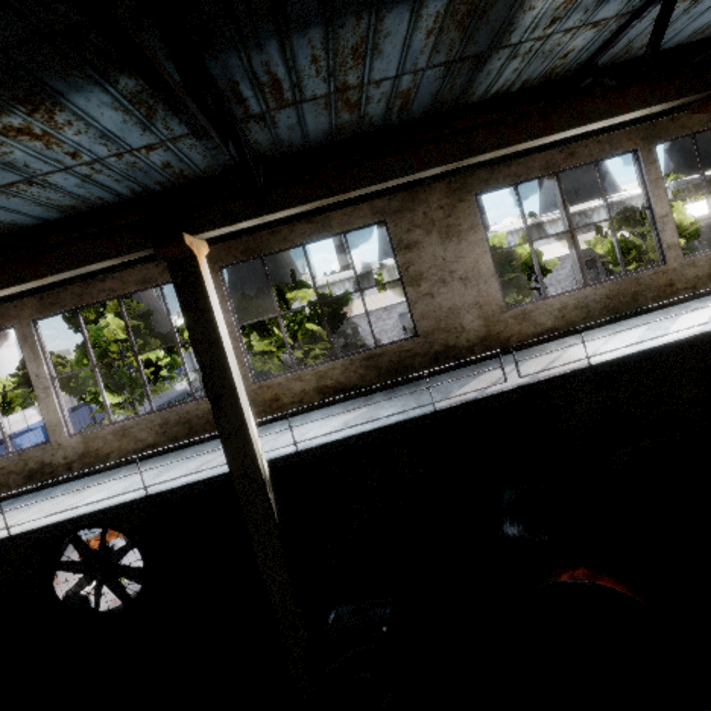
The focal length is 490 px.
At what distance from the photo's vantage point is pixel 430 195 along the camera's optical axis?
1016 centimetres

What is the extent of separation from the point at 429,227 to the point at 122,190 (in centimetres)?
631

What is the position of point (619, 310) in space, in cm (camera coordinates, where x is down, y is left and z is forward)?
(-102, -580, 1065)

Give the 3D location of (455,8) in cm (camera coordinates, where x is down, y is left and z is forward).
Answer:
(-461, -133, 603)

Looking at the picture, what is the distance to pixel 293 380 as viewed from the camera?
10.6m

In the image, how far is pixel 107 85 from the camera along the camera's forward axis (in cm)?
564

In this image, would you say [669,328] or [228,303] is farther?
[228,303]

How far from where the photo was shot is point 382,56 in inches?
268

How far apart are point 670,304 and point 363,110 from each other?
7.87m

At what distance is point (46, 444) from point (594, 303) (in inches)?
483

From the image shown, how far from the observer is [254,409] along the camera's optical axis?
1064cm

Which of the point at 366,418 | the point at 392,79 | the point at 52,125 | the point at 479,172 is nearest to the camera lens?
the point at 52,125

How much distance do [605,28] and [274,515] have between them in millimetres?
9926

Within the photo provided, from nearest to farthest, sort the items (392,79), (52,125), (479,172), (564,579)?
(52,125) → (564,579) → (392,79) → (479,172)

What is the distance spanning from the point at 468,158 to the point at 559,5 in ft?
8.46

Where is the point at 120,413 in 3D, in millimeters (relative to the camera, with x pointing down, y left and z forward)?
(6400, 26600, 56011)

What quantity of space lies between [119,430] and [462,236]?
847 cm

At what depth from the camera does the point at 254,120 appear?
7.82m

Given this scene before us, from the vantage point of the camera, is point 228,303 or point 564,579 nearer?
point 564,579

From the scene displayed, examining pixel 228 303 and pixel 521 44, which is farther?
pixel 228 303

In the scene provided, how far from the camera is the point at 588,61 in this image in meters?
9.15

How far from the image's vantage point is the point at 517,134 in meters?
7.11

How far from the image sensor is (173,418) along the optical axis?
34.8 ft
